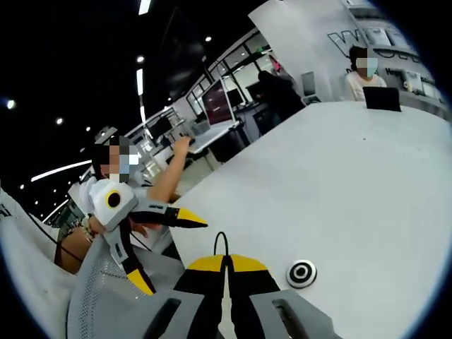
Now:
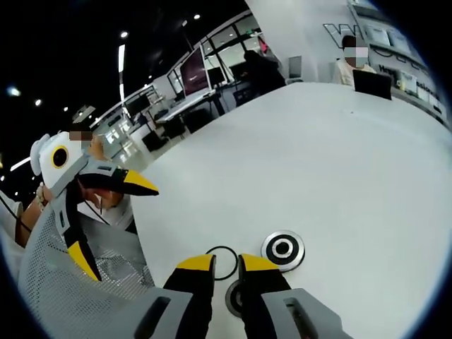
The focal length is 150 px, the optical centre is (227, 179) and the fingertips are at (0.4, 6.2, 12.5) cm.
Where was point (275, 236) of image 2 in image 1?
[296, 263]
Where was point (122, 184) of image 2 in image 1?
[175, 220]
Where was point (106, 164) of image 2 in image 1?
[156, 203]
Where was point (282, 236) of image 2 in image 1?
[300, 264]
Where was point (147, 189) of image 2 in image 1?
[198, 223]
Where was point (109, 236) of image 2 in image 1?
[156, 263]
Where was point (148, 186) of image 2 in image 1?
[199, 221]
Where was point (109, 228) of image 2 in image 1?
[153, 254]
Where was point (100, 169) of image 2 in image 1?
[152, 207]
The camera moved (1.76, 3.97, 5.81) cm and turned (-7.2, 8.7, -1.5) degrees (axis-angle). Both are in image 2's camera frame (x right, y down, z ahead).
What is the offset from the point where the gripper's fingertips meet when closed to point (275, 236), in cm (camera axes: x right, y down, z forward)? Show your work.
Match in image 1: (296, 263)
Lens distortion: too large to triangulate
Depth ≈ 13.5 cm
Right of the camera ≈ 4.8 cm
Down from the camera ≈ 5.6 cm
Offset = (right, down, depth) - fingertips = (4.8, 5.6, 13.5) - (0.4, 6.2, 12.5) = (4.4, -0.6, 1.0) cm
Would closing now pinch that exact spot? maybe
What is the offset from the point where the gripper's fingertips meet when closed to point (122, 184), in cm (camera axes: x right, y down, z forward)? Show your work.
Match in image 1: (175, 220)
Lens distortion: too large to triangulate
Depth ≈ 15.1 cm
Right of the camera ≈ -12.9 cm
Down from the camera ≈ 0.6 cm
Offset = (right, down, depth) - fingertips = (-12.9, 0.6, 15.1) - (0.4, 6.2, 12.5) = (-13.3, -5.6, 2.6) cm
Would closing now pinch that exact spot? no
